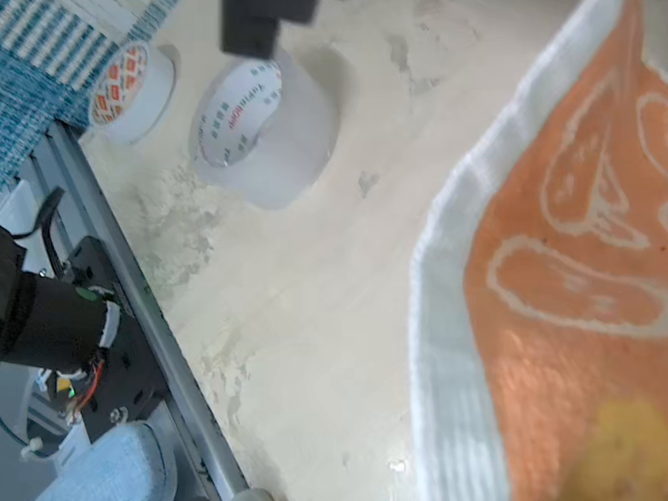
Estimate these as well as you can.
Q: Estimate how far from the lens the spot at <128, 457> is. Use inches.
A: 13.5 inches
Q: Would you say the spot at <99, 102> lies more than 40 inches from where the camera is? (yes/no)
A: no
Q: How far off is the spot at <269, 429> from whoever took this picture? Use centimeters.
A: 33.3 centimeters
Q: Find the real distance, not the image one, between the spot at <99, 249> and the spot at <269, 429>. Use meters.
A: 0.271 meters
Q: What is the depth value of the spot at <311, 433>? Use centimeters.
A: 31.1 centimeters
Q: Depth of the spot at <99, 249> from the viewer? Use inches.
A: 20.7 inches
